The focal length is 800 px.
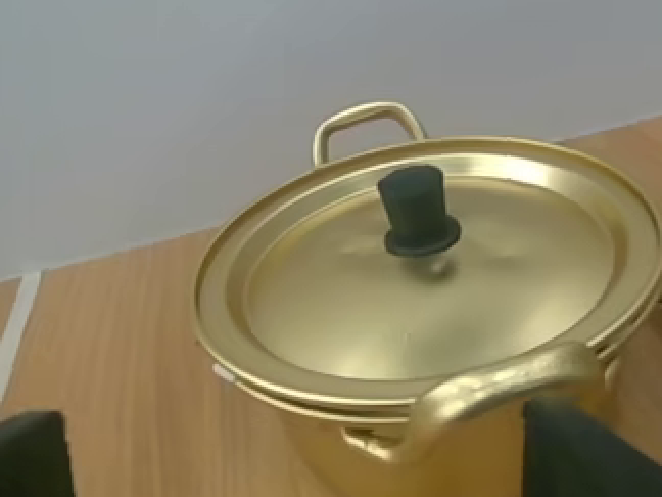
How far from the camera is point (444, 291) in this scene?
0.866ft

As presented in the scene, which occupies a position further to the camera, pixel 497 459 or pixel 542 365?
pixel 497 459

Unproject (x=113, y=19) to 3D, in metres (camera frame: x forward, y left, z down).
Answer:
(0.439, 0.116, -0.123)

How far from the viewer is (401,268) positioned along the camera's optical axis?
10.93 inches

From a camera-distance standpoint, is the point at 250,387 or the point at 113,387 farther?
the point at 113,387

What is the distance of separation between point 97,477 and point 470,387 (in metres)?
0.199

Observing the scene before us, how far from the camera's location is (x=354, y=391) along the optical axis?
0.763 ft

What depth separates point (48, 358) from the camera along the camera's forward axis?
1.369 ft

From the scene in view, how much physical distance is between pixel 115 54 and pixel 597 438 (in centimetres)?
40.4

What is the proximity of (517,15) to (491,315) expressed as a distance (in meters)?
0.269

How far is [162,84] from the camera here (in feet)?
1.504

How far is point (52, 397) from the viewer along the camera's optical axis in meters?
0.388

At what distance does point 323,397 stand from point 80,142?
0.293 metres

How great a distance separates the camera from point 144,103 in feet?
1.515

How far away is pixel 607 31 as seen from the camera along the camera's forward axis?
1.541 feet

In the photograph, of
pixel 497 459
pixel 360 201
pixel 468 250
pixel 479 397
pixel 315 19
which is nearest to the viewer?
pixel 479 397

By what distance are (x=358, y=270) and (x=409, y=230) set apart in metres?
0.024

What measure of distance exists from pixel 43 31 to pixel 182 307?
0.542 feet

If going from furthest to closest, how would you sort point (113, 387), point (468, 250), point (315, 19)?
point (315, 19), point (113, 387), point (468, 250)

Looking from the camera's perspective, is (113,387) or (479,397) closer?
(479,397)

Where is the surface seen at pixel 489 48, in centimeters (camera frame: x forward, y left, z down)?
(46.7, -9.4, -11.8)

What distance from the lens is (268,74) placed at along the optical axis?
46.1cm

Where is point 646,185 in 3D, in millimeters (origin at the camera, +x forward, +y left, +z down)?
(436, -177, -36)
